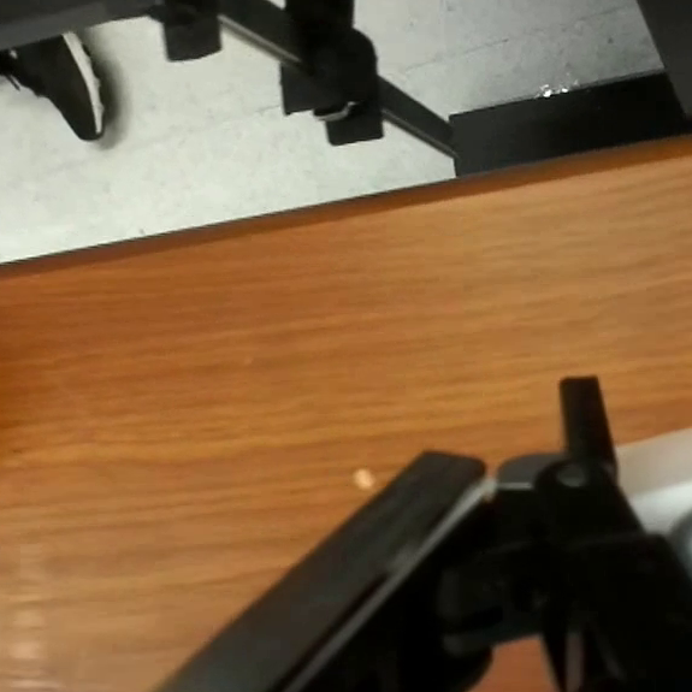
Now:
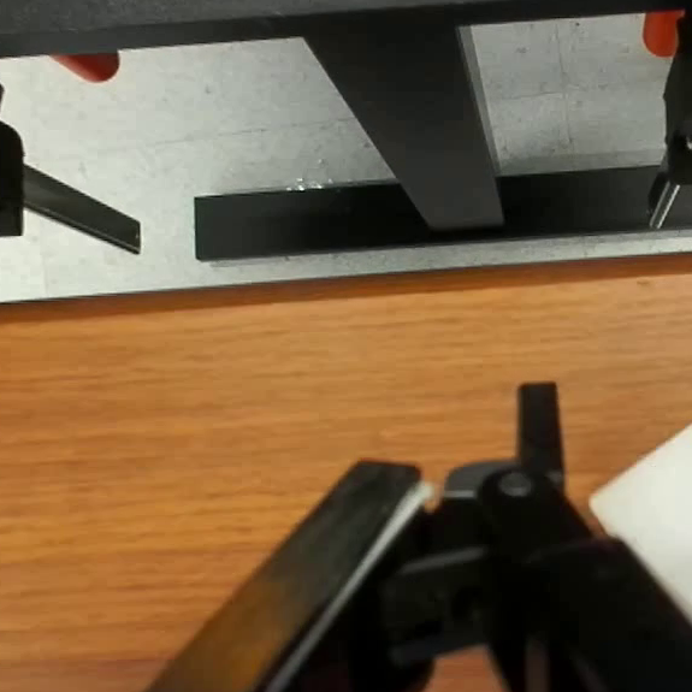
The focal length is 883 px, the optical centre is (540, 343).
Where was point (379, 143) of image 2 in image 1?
[650, 23]
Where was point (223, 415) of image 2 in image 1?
[650, 274]
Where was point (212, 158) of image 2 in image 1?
[460, 75]
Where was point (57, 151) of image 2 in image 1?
hidden
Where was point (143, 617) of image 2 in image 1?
hidden
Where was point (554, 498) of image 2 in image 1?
on the gripper
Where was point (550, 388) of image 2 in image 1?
moved
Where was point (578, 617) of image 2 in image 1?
on the gripper
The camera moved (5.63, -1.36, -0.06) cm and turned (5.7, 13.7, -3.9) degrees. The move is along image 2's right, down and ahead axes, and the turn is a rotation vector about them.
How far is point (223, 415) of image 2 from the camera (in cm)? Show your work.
In image 1: (650, 274)
Lens distortion: small
With the camera's turn undone = (650, 274) rotated by (-5.7, -13.7, 3.9) degrees = (439, 363)
Shift in x = 439 − 223 = 216 px
Pixels from centre = 439 − 540 = -101 px
Depth = (focal length × move right − pixels from centre × move ahead) / shift = (883 × 5.63 − (-101) × (-0.06)) / 216 = (4971.29 − 6.06) / 216 = 4965.23 / 216 = 23.0 cm
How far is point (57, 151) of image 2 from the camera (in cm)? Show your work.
In image 1: hidden, so can't triangulate
Depth ≈ 100.5 cm
